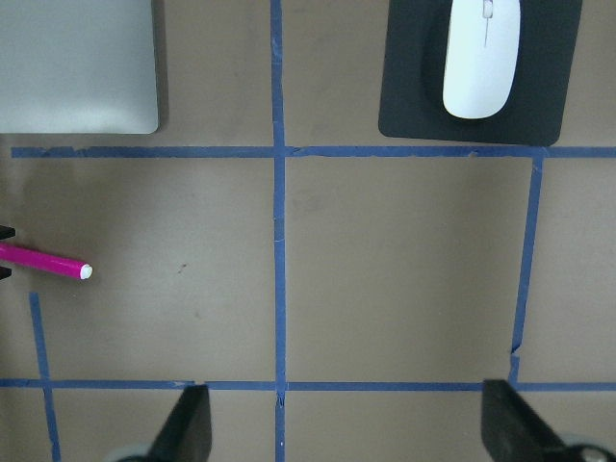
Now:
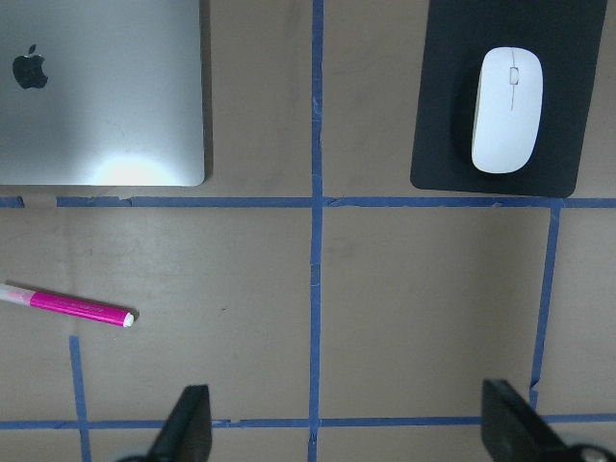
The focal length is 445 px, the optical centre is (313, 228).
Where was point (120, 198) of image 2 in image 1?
[75, 148]
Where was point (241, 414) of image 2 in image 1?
[204, 375]
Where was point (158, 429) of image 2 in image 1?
[121, 390]
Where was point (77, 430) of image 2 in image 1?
[40, 389]
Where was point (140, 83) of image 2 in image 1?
[89, 23]
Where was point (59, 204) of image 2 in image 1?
[13, 155]
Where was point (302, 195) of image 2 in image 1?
[263, 144]
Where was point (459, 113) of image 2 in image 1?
[430, 52]
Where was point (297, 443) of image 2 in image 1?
[264, 406]
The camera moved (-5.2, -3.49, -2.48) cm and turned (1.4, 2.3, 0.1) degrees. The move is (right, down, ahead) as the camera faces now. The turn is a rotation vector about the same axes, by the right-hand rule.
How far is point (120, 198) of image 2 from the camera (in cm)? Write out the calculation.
In image 1: (75, 148)
Lens distortion: small
With the camera's turn undone = (75, 148) rotated by (-1.4, -2.3, -0.1) degrees = (52, 158)
Shift in x = 52 - 120 = -68 px
Pixels from centre = 52 - 313 = -261 px
Depth = (focal length · move right - pixels from centre · move ahead) / shift = (445 · (-5.2) - (-261) · (-2.48)) / (-68) = (-2314 - 647.28) / (-68) = -2961.28 / (-68) = 43.5 cm
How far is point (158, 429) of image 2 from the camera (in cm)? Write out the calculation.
In image 1: (121, 390)
Lens distortion: small
With the camera's turn undone = (121, 390) rotated by (-1.4, -2.3, -0.1) degrees = (98, 406)
Shift in x = 98 - 158 = -60 px
Pixels from centre = 98 - 313 = -215 px
Depth = (focal length · move right - pixels from centre · move ahead) / shift = (445 · (-5.2) - (-215) · (-2.48)) / (-60) = (-2314 - 533.2) / (-60) = -2847.2 / (-60) = 47.5 cm
